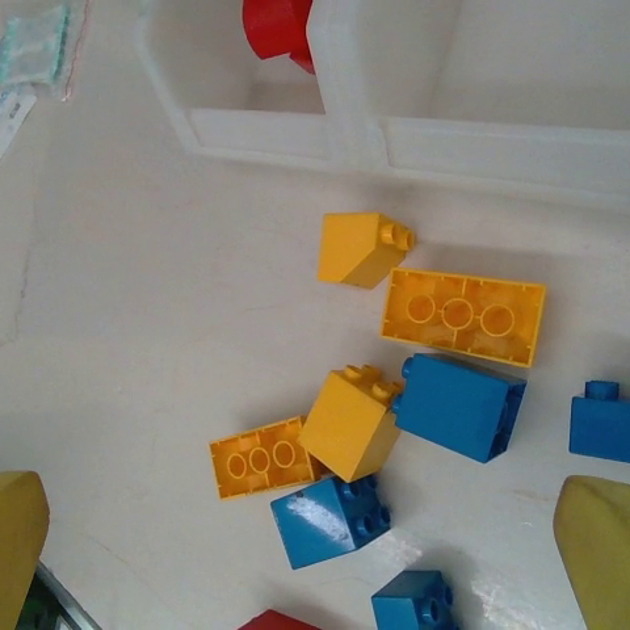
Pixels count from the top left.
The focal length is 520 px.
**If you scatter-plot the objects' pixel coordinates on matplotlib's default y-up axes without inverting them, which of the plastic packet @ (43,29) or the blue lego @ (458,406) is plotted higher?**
the blue lego

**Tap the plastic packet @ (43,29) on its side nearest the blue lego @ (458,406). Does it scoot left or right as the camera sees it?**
left

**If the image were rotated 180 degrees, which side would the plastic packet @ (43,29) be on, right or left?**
right

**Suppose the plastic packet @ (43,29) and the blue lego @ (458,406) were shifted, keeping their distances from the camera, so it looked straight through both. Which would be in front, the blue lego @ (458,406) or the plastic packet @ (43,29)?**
the blue lego

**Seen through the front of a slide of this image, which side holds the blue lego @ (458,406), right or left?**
right

